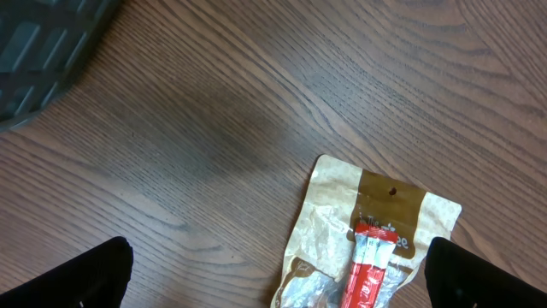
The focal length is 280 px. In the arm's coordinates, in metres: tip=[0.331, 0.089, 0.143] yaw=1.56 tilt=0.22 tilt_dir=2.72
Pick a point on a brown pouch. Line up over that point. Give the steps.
Brown pouch: pixel (352, 195)
Spot straight below the gripper: (257, 150)
Gap right in the picture: about 0.084 m
Gap up in the picture: about -0.040 m
Picture right, in the arm's axes = (cos(yaw), sin(yaw)) = (cos(1.56), sin(1.56)) = (0.011, 1.000)
Picture up, in the arm's axes = (-sin(yaw), cos(yaw)) = (-1.000, 0.011)
Move = gap right * picture right + gap up * picture up = 0.084 * (0.011, 1.000) + (-0.040) * (-1.000, 0.011) = (0.041, 0.084) m
Target = tip + move = (0.331, 0.089) + (0.041, 0.084) = (0.372, 0.173) m
Length of the move = sqrt(0.041^2 + 0.084^2) = 0.093 m
Already lined up (within 0.02 m)? 0.093 >= 0.02, so no
